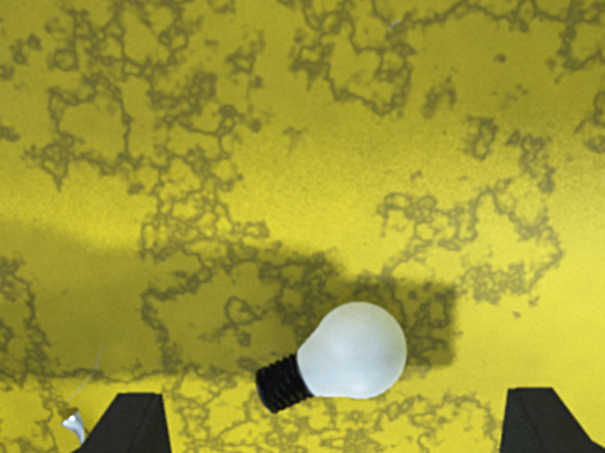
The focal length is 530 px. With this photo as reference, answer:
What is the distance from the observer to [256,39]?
134 mm

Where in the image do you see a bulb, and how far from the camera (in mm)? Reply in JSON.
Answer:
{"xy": [338, 359], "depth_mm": 138}

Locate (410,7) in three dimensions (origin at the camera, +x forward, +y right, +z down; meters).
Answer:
(0.130, 0.027, -0.055)

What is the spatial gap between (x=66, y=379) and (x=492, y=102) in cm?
15.3

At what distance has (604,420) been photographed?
0.562ft

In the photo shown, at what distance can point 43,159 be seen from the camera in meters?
0.147

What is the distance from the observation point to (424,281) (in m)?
0.156

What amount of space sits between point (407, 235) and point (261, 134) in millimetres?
51

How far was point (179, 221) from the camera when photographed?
152 mm

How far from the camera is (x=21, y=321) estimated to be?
16.5 centimetres

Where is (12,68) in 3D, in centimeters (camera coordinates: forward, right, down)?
(13.9, -7.4, -4.1)

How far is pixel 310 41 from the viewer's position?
0.438ft

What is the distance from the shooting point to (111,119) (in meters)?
0.142
